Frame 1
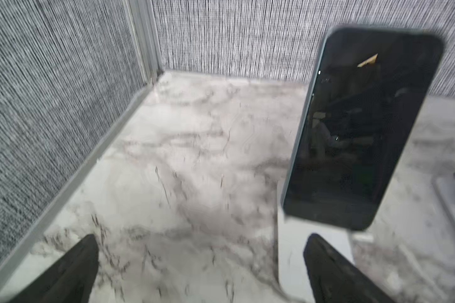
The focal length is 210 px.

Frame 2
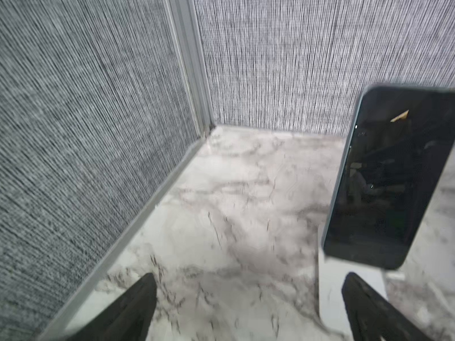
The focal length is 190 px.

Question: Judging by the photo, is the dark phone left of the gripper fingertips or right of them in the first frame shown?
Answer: right

